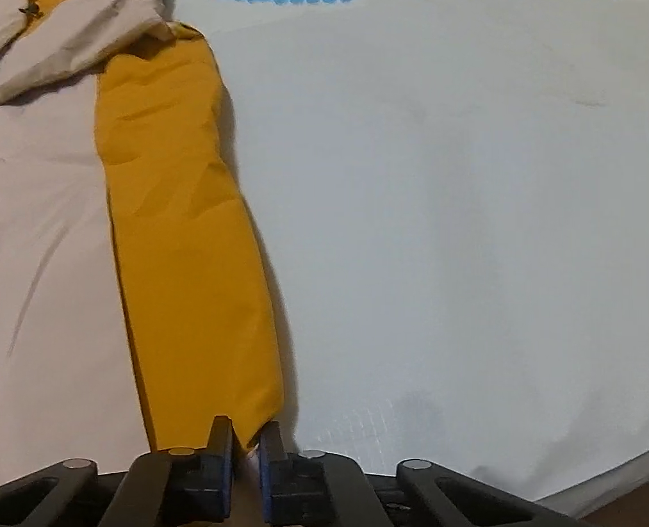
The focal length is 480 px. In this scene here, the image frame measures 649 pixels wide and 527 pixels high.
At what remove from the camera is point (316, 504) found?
3.43 inches

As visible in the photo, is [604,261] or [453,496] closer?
[453,496]

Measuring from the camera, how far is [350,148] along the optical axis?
0.882 feet

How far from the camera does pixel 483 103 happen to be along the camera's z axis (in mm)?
296

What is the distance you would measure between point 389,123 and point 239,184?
10.0 centimetres

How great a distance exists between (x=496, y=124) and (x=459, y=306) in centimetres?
14.0

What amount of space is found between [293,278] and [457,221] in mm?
88

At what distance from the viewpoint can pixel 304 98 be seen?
29.8 centimetres

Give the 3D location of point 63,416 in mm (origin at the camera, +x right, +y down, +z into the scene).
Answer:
(-106, 62, 168)

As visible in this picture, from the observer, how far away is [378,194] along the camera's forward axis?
0.810 ft

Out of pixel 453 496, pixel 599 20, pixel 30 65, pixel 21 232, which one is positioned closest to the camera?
pixel 453 496

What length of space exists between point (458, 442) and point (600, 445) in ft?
0.220

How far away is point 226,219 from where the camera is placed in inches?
8.52

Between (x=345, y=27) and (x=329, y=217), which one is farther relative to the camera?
(x=345, y=27)

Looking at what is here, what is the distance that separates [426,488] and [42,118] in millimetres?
359

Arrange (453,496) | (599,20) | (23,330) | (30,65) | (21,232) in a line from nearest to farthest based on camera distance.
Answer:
(453,496) → (23,330) → (21,232) → (30,65) → (599,20)

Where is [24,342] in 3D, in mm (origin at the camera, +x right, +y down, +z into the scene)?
(-142, 35, 194)

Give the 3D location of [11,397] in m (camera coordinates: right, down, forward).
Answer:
(-0.139, 0.058, 0.175)

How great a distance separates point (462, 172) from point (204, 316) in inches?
6.33

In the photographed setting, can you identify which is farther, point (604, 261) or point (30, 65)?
point (30, 65)

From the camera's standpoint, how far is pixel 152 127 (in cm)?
26.7

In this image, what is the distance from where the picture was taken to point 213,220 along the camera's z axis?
216mm

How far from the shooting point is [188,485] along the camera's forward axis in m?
0.085
